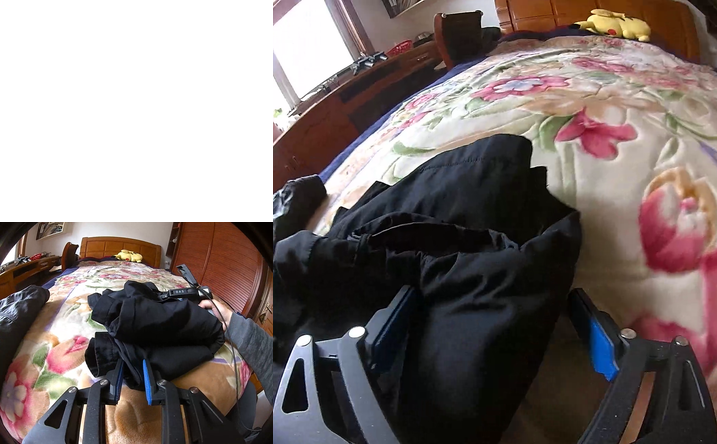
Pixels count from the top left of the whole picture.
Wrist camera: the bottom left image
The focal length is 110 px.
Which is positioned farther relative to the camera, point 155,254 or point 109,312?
point 155,254

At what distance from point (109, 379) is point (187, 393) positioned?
0.06 metres

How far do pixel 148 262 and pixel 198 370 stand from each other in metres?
1.94

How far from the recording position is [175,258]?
4.143ft

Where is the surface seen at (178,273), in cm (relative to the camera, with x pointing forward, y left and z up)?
(131.1, -68.9, 96.9)

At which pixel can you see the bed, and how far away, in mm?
(71, 328), 190 mm

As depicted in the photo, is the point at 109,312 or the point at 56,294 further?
the point at 56,294

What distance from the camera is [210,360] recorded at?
6.49 inches

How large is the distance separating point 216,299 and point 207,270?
1.715 ft

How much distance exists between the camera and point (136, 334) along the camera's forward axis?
11.9 cm

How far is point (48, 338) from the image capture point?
15.5cm

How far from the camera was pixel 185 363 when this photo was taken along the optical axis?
0.13 meters

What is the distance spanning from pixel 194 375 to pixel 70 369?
0.598 feet

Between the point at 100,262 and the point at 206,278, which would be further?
the point at 100,262

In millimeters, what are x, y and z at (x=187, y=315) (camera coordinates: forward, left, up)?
(133, -75, 31)

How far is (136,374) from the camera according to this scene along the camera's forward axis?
0.11m

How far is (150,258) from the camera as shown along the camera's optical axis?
147.0 cm

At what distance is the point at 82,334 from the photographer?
0.18 metres
